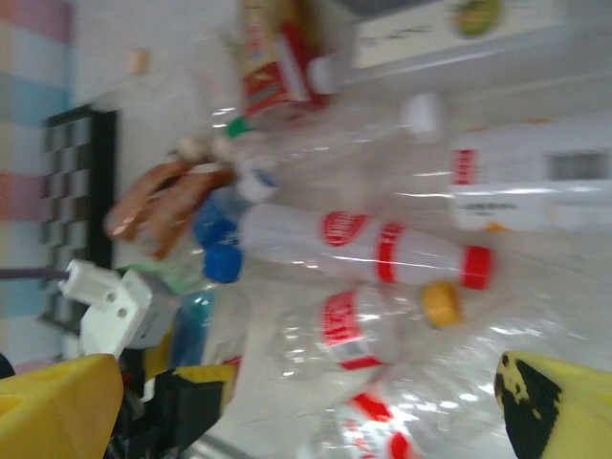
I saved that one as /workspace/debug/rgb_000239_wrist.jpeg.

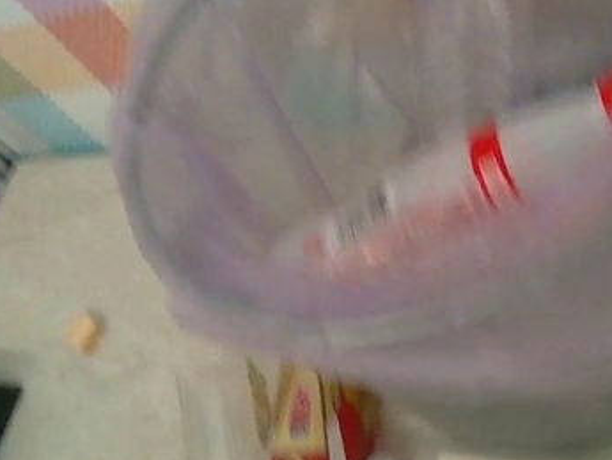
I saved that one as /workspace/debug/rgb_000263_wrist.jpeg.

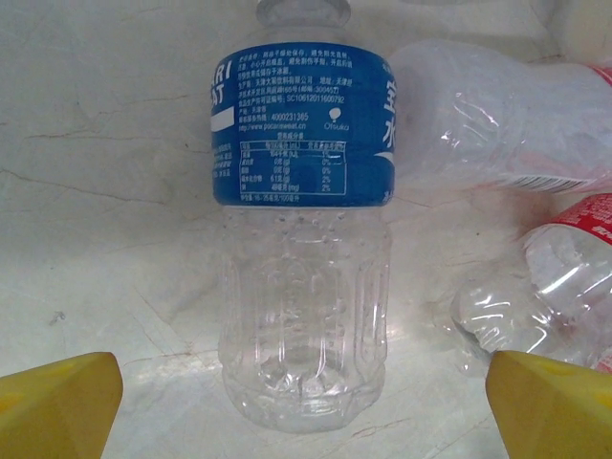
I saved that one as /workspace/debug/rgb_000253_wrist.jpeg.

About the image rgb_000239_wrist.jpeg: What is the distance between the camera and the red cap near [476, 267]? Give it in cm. 24.9 centimetres
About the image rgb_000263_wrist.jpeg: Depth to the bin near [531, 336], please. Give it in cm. 21.0 centimetres
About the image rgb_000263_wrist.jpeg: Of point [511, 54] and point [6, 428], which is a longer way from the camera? point [6, 428]
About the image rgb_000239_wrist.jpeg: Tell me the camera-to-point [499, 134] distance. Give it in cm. 21.4 centimetres
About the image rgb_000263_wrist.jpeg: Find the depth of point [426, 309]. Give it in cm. 20.9 centimetres
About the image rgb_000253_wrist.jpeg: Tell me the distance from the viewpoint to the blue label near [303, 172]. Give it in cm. 10.5 centimetres
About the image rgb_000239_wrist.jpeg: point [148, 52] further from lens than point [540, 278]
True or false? true
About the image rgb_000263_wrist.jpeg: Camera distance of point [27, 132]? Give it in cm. 88.0 centimetres
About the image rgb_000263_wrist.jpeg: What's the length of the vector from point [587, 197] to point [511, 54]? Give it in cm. 21.1 centimetres
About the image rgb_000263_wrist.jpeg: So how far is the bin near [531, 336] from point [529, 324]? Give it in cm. 0.6 centimetres
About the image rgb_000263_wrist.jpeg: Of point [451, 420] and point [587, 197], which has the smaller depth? point [587, 197]
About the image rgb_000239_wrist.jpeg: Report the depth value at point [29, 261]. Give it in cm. 68.8 centimetres
